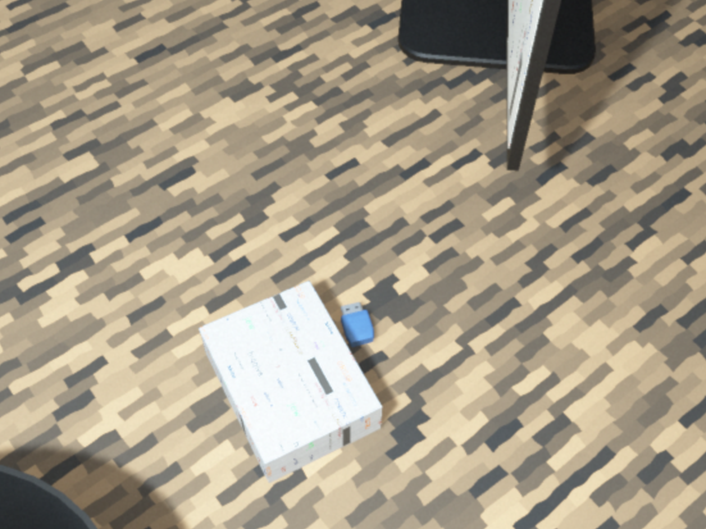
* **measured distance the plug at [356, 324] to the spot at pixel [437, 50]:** 272 millimeters
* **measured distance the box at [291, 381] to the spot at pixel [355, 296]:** 99 millimeters
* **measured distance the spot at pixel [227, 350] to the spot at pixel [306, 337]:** 51 millimeters
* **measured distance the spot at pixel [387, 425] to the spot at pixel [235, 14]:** 405 millimeters
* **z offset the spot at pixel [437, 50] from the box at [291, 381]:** 195 millimeters
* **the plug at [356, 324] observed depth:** 632 millimeters
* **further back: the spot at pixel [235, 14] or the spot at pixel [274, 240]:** The spot at pixel [235, 14]
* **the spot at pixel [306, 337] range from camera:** 596 millimeters
